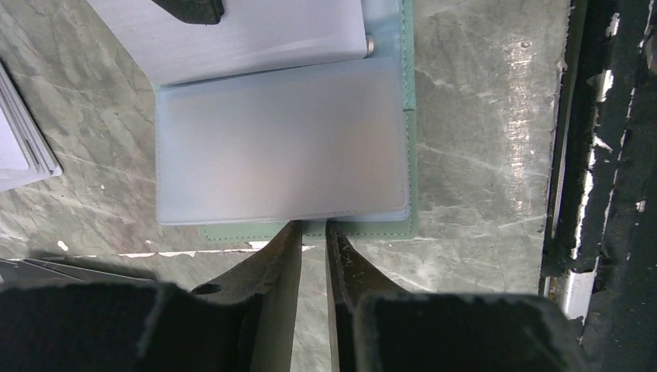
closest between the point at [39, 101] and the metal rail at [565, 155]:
metal rail at [565, 155]
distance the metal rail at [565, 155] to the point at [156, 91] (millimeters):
157
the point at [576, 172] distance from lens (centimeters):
12
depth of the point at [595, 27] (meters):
0.10
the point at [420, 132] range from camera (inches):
5
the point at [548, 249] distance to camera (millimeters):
141
